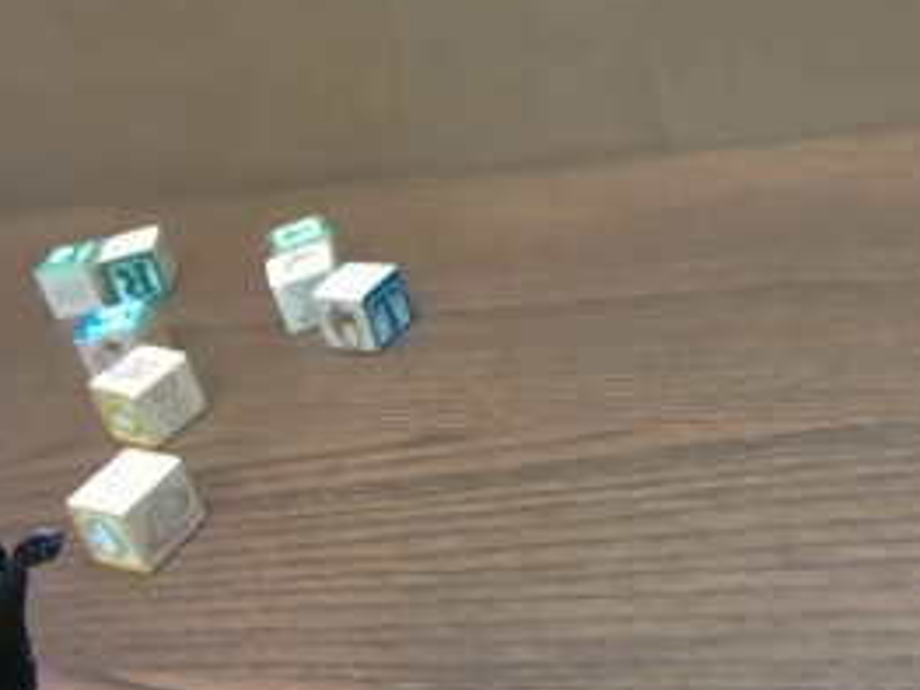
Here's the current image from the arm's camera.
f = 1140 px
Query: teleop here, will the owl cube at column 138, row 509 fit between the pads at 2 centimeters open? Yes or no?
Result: no
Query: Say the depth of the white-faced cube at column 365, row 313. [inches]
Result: 20 inches
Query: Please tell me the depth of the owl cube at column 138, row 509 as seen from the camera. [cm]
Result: 40 centimeters
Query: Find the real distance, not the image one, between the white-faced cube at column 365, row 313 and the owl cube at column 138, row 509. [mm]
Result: 134 millimeters
